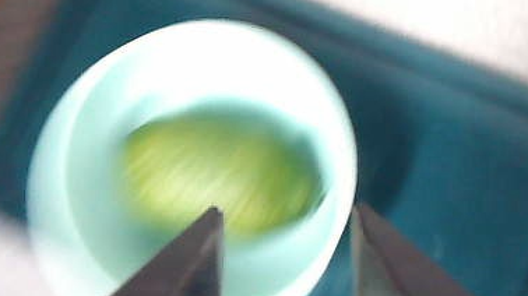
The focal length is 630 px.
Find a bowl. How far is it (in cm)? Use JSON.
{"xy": [62, 211], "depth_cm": 24.6}
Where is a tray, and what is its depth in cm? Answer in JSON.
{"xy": [484, 164], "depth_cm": 27.5}
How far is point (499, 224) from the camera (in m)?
0.268
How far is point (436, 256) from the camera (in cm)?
27.0
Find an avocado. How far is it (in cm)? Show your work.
Pixel: (221, 172)
Endpoints: (117, 160), (320, 193)
Size in the image = √((320 − 117)² + (193 − 160)²) = 206 px
Physical size ≈ 8.2 cm
Depth = focal length × physical size ÷ size in the image = 630 × 8.2 ÷ 206 = 25.1 cm
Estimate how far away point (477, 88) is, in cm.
28.2
